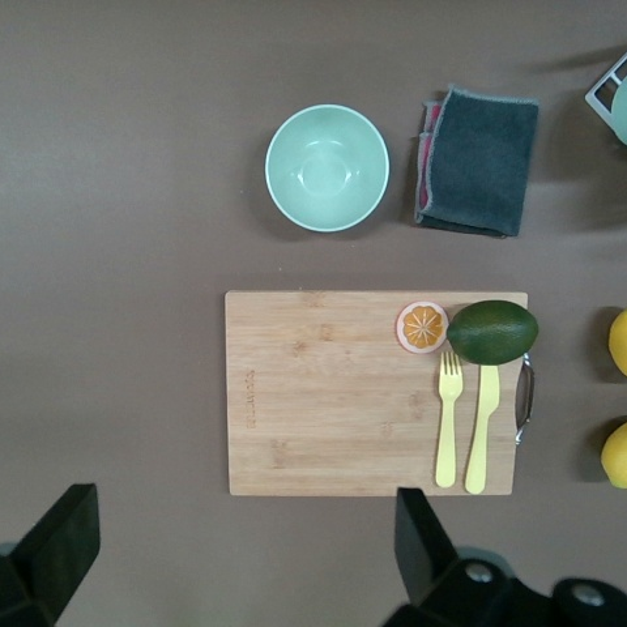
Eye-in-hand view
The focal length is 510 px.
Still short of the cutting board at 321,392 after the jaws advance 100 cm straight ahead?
no

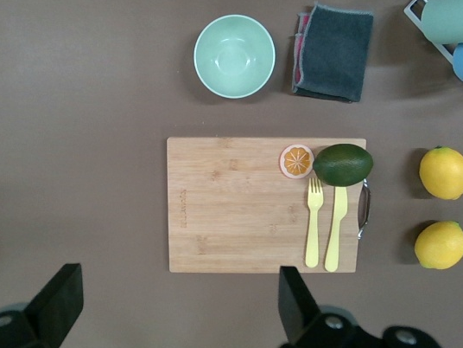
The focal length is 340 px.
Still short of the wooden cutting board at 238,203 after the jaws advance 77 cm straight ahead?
no

